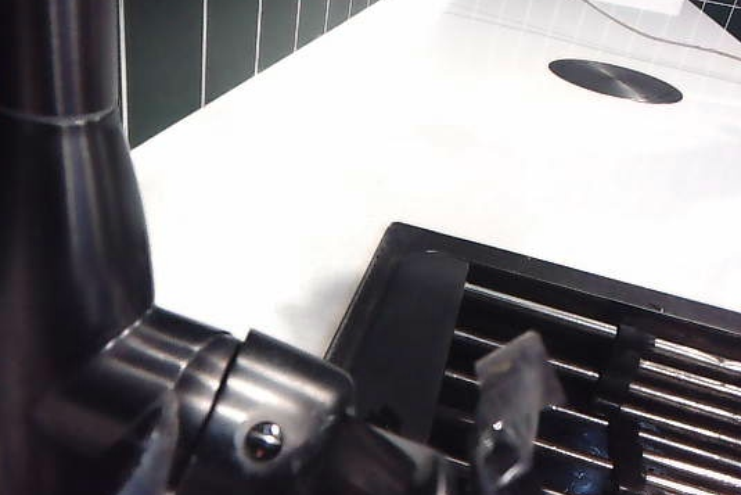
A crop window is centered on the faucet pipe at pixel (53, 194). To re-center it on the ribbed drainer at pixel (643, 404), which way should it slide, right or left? Right
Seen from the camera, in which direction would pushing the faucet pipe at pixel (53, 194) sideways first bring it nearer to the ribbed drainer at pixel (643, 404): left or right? Right
